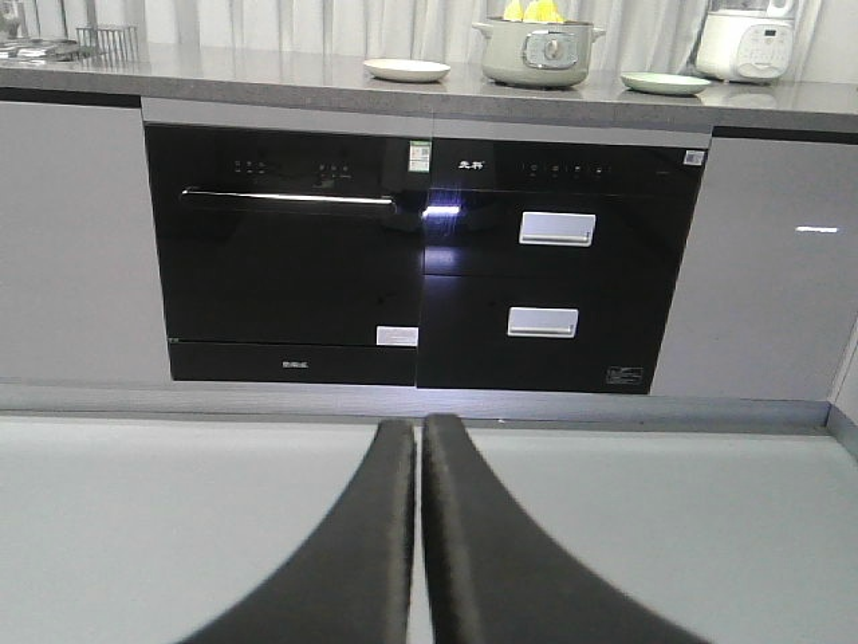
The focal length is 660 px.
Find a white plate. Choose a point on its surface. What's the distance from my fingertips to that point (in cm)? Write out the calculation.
Where the fingertips would meet: at (416, 461), depth ≈ 12.0 cm
White plate: at (409, 70), depth ≈ 141.9 cm
Ahead = object depth − fingertip depth = 141.9 − 12.0 = 129.9 cm
Right of the fingertips ≈ -1.1 cm
Down from the fingertips ≈ -50.9 cm
Straight-line distance = √(ahead² + right² + down²) = √(129.9² + (-1.1)² + (-50.9)²) = 139.5 cm
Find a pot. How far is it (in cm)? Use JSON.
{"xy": [543, 54], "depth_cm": 139.1}
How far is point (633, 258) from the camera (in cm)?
150.9
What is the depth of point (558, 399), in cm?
167.3
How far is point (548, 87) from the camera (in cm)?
145.9
